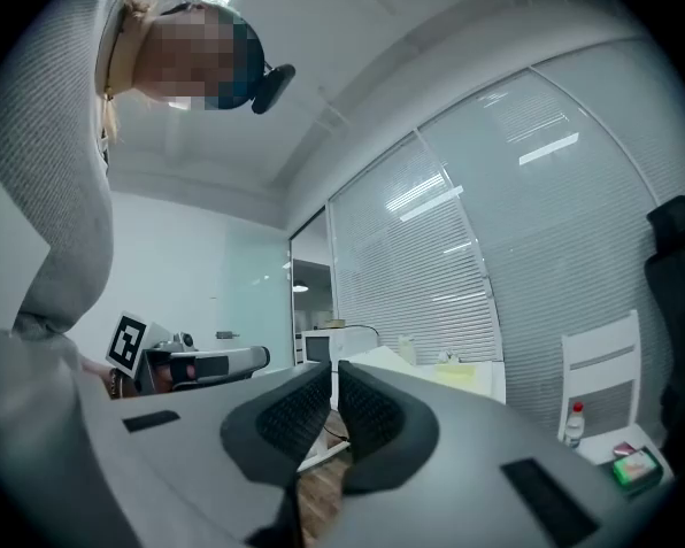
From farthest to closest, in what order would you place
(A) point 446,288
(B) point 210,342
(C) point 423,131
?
(B) point 210,342, (C) point 423,131, (A) point 446,288

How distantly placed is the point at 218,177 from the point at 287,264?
1.67 meters

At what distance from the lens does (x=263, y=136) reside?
5.935 feet

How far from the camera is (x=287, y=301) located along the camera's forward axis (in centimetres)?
208.1

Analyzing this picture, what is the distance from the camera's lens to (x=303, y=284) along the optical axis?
2.23 m

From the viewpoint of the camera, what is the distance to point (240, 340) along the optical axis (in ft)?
5.13

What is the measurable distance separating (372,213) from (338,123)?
5.273 ft

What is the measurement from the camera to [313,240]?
2079 millimetres

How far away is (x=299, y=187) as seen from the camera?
93.11 inches

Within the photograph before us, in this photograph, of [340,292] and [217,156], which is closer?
[340,292]

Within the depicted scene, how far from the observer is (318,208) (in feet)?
6.13

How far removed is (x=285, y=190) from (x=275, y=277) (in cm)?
161.2

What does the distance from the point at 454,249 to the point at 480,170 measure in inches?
20.04

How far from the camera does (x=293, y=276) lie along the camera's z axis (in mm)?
2222

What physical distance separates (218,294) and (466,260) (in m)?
2.11

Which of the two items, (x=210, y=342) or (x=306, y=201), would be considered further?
(x=306, y=201)

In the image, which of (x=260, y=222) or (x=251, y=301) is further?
(x=260, y=222)

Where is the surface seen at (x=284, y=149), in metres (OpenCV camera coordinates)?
(-0.811, -1.751, 2.043)

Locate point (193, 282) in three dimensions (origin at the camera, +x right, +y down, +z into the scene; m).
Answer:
(-1.512, 0.089, 1.427)

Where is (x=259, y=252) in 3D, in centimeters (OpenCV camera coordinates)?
(-104.8, -27.3, 203.2)

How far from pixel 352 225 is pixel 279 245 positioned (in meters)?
1.22

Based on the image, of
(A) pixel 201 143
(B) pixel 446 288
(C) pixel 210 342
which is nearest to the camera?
(B) pixel 446 288

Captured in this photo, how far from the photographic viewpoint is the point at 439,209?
95.3cm
